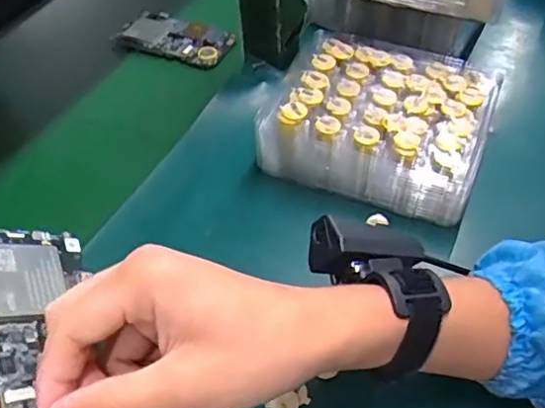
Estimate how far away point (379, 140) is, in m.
0.455
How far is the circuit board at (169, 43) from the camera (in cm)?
61.3
